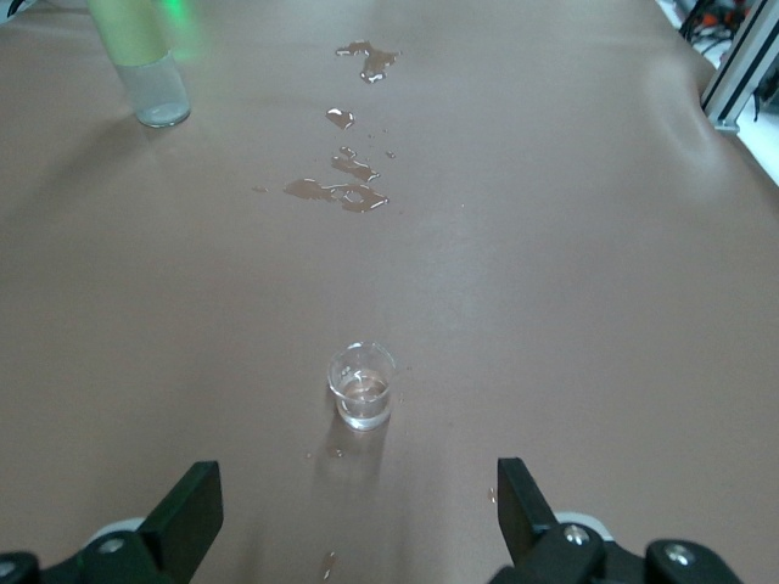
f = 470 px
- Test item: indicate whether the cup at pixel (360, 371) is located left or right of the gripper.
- Easy: left.
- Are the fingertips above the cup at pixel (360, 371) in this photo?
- No.
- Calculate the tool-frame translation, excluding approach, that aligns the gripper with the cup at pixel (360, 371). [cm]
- The gripper should go 1.4 cm left and 3.7 cm down.
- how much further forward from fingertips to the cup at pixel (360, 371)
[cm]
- The cup at pixel (360, 371) is 24.6 cm ahead.
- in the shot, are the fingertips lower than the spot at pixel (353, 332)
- Yes.
